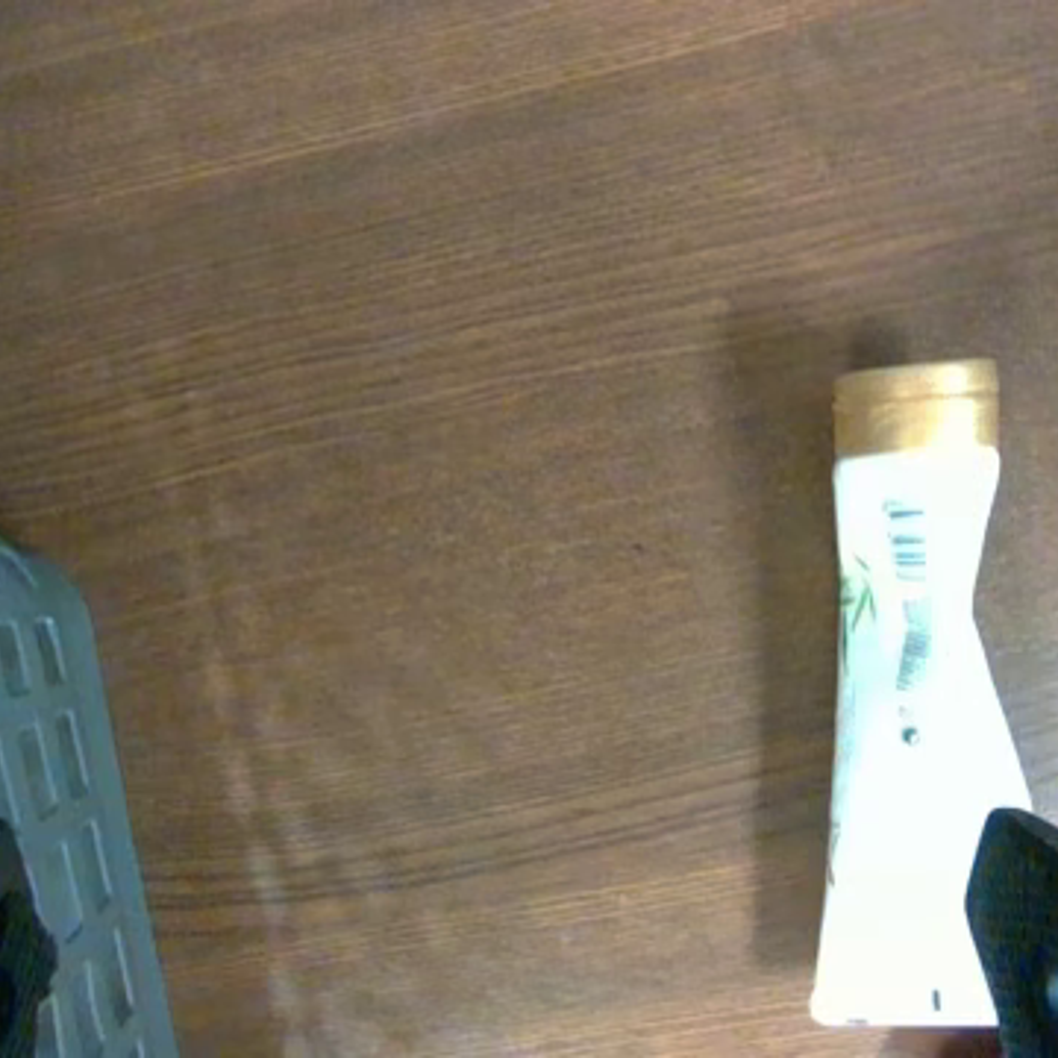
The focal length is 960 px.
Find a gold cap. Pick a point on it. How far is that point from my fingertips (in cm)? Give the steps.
Where the fingertips would meet: at (497, 869), depth ≈ 9.5 cm
Gold cap: at (924, 407), depth ≈ 29.1 cm
Ahead = object depth − fingertip depth = 29.1 − 9.5 = 19.6 cm
Right of the fingertips ≈ 12.8 cm
Down from the fingertips ≈ -7.2 cm
Straight-line distance = √(ahead² + right² + down²) = √(19.6² + 12.8² + (-7.2)²) = 24.5 cm
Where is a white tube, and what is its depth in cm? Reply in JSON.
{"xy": [930, 768], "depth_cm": 29.7}
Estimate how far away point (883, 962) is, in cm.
30.8
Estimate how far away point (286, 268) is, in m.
0.356
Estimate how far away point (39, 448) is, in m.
0.367
